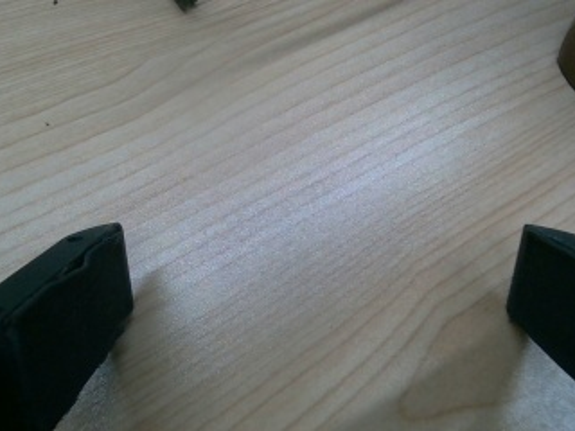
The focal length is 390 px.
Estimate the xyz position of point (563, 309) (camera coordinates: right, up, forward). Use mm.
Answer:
(52, -18, 73)

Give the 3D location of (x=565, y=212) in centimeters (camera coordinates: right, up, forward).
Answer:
(7.8, 0.1, 11.1)

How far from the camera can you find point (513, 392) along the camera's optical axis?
0.294 feet

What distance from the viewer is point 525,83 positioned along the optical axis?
13.2 cm

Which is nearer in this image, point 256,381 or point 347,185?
point 256,381

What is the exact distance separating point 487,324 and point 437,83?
0.261 feet

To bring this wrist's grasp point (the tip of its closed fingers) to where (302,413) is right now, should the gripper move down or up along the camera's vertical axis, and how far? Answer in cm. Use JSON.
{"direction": "down", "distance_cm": 3.7}

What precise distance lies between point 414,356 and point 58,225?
9.9cm

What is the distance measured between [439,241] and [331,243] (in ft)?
0.096

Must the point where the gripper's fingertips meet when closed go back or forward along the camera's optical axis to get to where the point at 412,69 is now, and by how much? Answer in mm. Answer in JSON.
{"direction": "forward", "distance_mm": 21}

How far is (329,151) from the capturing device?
119 mm

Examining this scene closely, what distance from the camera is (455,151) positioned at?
4.71 inches

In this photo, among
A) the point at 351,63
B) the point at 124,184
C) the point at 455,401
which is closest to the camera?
the point at 455,401

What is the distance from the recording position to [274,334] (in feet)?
0.309

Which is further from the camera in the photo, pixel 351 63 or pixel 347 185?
pixel 351 63

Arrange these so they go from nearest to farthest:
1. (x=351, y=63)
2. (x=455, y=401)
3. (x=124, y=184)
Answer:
1. (x=455, y=401)
2. (x=124, y=184)
3. (x=351, y=63)

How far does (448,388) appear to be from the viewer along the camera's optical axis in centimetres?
9.0

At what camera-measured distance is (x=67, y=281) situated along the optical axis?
0.209ft

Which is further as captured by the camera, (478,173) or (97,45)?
(97,45)

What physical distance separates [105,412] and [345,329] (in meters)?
0.058

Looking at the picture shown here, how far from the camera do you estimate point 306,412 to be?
87 mm

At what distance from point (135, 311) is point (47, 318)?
0.037 m

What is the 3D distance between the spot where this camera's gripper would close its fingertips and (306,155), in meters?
0.026

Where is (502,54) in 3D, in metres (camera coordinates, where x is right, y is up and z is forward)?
(0.076, 0.057, 0.138)

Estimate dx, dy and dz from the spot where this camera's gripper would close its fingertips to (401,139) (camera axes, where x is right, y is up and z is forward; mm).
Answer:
(28, 31, 8)

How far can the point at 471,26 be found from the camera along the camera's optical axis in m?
0.145
